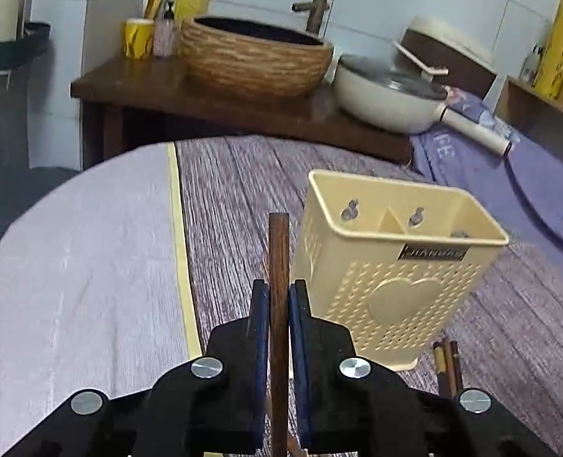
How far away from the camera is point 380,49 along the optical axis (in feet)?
3.758

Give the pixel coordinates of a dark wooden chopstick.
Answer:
[278, 251]

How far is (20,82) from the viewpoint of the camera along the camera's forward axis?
29.50 inches

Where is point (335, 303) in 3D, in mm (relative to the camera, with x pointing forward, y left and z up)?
(253, -35, -49)

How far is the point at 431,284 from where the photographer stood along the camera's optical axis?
25.6 centimetres

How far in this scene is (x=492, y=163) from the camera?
802 mm

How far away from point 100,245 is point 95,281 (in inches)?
2.05

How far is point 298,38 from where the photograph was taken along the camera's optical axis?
1023mm

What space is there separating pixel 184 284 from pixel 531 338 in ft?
1.318

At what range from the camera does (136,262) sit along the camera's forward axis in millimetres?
367

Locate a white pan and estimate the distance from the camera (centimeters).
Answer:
(389,92), 78.8 centimeters

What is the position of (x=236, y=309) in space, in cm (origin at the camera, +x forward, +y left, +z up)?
(35.1, 4.0, -7.5)

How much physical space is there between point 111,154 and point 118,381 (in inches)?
28.84

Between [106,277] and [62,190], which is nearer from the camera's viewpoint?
[106,277]

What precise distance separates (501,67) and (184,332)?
138.6cm

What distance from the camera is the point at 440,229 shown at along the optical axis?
1.024ft

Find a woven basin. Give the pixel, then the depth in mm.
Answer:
(255, 54), 751 mm

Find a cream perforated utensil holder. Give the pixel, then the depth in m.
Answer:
(395,267), 0.239 m

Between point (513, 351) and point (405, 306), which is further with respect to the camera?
point (513, 351)

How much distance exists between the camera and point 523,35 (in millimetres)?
1084

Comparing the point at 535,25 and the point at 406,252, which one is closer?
the point at 406,252
